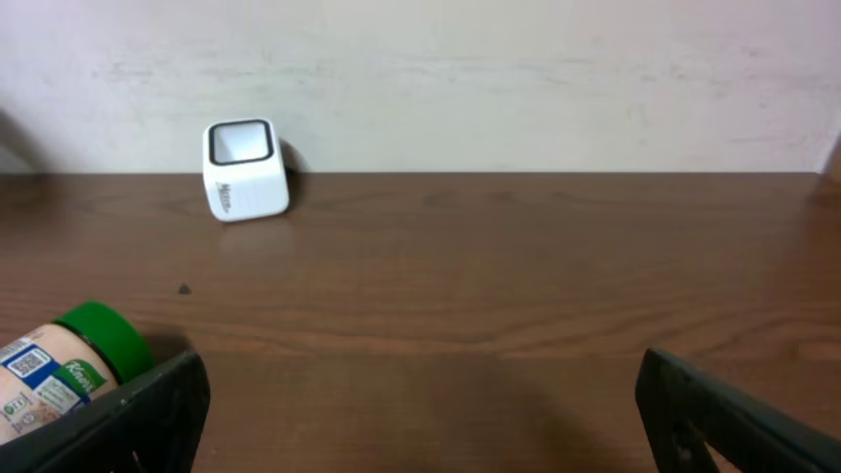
The Euclidean distance from the gripper fingertips to the barcode at pixel column 33, row 360 is 0.245 m.
The forward distance from the fingertips along the gripper's axis to the jar is 0.119 m.
The sideways correction needed to align the end effector with the jar is 0.192 m left.
